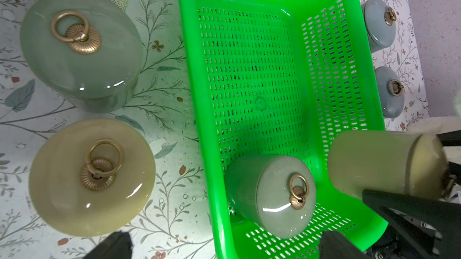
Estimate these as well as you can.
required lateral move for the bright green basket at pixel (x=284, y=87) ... right
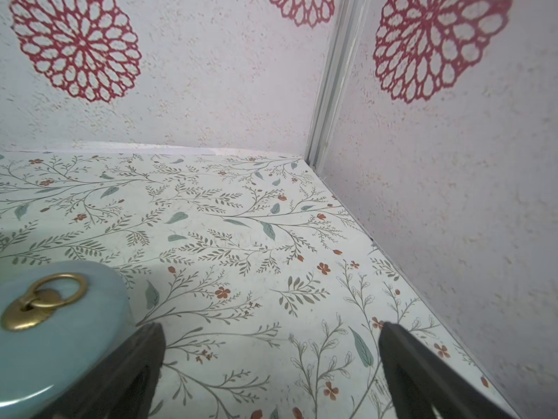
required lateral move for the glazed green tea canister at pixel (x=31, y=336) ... left
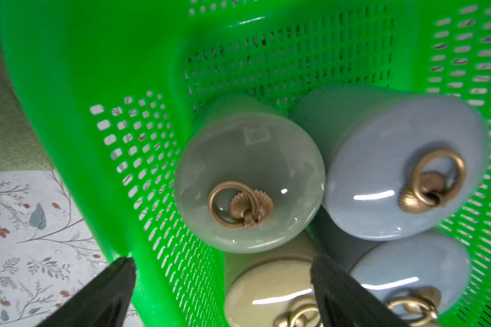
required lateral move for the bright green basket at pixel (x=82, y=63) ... left
